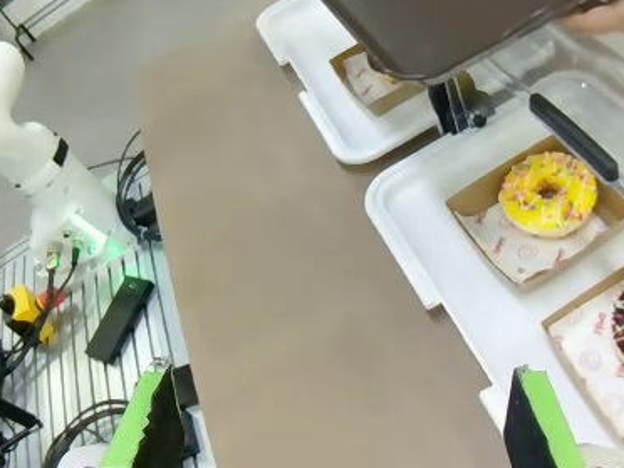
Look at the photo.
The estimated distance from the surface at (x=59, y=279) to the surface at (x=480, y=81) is 30.6 in.
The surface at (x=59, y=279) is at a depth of 40.3 in.
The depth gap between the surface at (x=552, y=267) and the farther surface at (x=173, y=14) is 108.7 in.
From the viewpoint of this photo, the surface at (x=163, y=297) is 37.3 in away.
